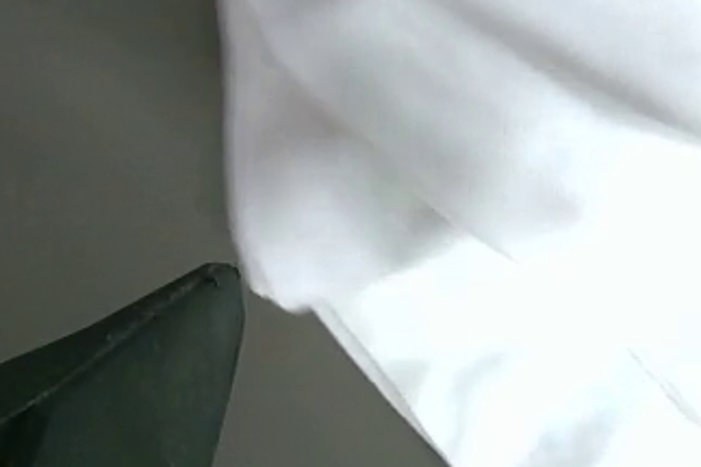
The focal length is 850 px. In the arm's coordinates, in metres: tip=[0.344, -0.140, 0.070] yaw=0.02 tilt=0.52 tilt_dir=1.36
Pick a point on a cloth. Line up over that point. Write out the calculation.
Cloth: pixel (534, 98)
Where the gripper would land: (459, 183)
Gap right in the image ≈ 0.016 m
Gap up in the image ≈ 0.020 m
Image right, in the arm's axes = (cos(yaw), sin(yaw)) = (cos(0.02), sin(0.02)) = (1.000, 0.020)
Image up, in the arm's axes = (-sin(yaw), cos(yaw)) = (-0.020, 1.000)
Move = gap right × image right + gap up × image up = 0.016 × (1.000, 0.020) + 0.020 × (-0.020, 1.000) = (0.016, 0.020) m
Goal = tip + move = (0.344, -0.140) + (0.016, 0.020) = (0.360, -0.120) m
Length of the move = √(0.016² + 0.020²) = 0.026 m
Lined up before moving (within 0.02 m)? 0.026 ≥ 0.02, so no
